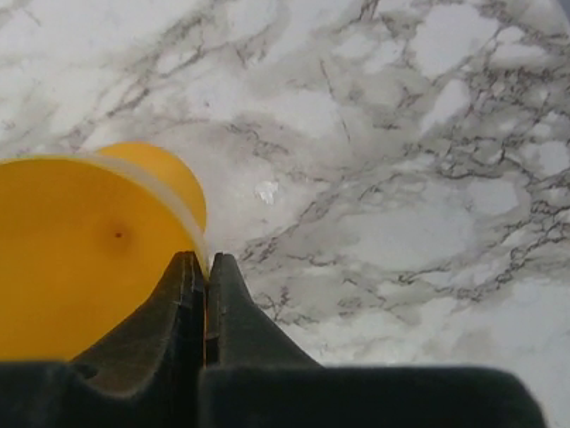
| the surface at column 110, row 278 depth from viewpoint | 7.4 in |
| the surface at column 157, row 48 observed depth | 13.3 in |
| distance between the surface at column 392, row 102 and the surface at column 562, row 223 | 5.0 in |
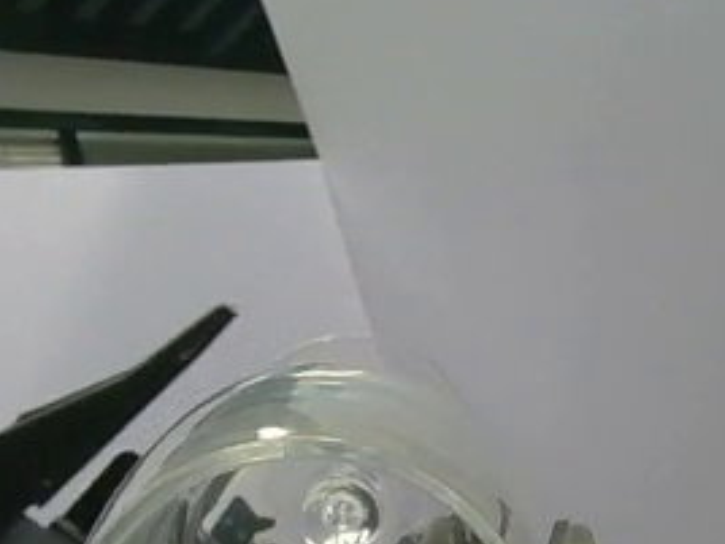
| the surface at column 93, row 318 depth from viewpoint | 39.4 in |
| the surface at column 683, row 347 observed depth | 32.4 in |
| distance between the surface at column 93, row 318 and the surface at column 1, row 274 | 3.2 in |
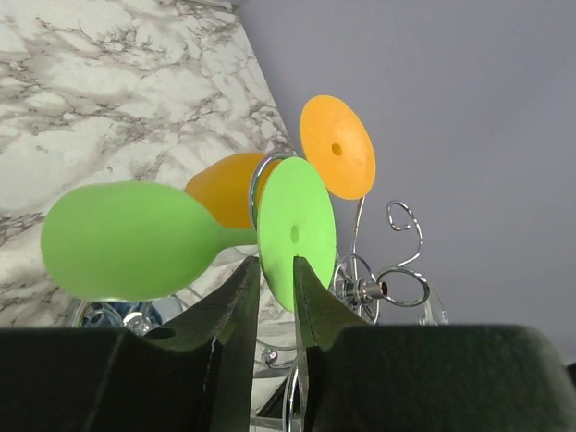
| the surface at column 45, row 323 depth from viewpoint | 14.9 in |
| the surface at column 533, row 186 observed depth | 25.8 in |
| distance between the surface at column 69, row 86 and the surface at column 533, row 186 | 30.2 in |
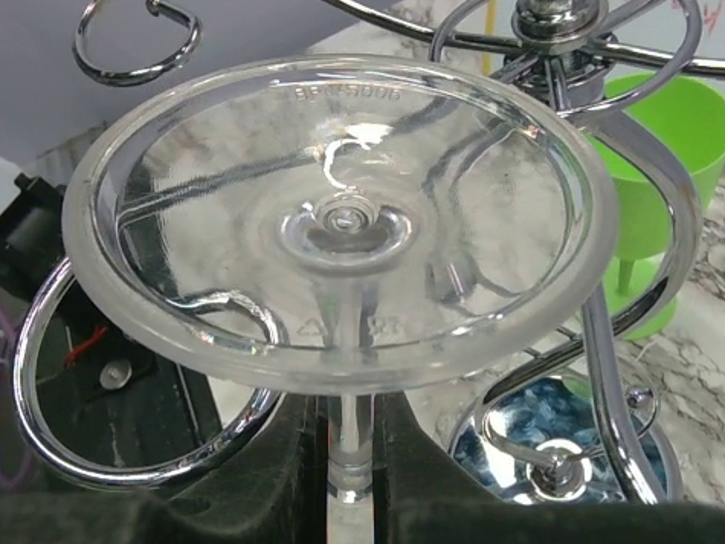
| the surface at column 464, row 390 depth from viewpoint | 16.9 in |
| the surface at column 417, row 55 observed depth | 26.3 in |
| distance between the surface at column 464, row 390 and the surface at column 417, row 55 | 15.8 in |
